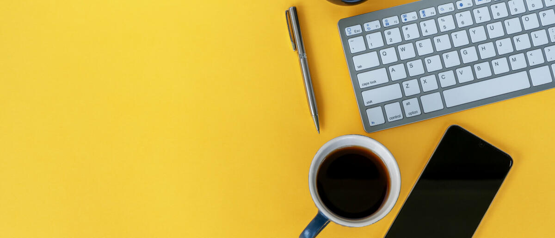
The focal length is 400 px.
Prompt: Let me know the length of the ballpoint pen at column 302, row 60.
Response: around 13.2 cm

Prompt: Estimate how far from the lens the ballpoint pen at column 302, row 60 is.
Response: around 41.8 cm

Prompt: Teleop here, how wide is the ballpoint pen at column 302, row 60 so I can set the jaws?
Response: around 0.8 cm

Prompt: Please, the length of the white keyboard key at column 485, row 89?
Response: around 8.5 cm

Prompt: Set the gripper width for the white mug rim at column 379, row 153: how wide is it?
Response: around 8.3 cm

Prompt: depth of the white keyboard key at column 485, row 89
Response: around 40.7 cm

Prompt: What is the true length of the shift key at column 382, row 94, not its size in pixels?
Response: around 3.9 cm

